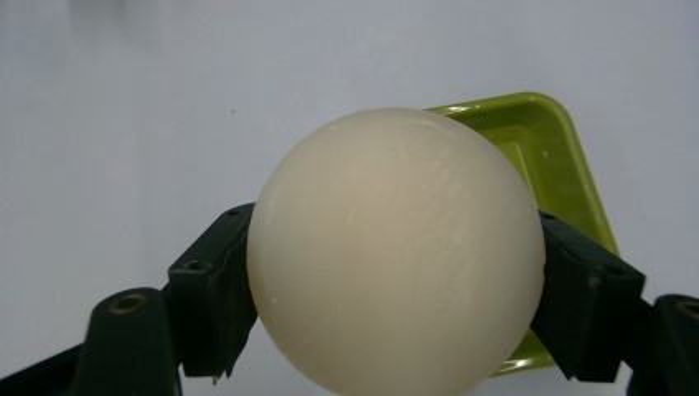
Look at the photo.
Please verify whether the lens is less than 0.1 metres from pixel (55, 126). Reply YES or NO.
NO.
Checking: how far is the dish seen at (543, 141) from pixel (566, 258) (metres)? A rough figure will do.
0.14 metres.
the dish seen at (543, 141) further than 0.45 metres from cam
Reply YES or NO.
NO.
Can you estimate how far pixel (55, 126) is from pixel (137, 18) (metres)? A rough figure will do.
0.09 metres.
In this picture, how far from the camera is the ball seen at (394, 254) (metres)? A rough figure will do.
0.07 metres.
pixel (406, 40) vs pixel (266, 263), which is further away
Pixel (406, 40).
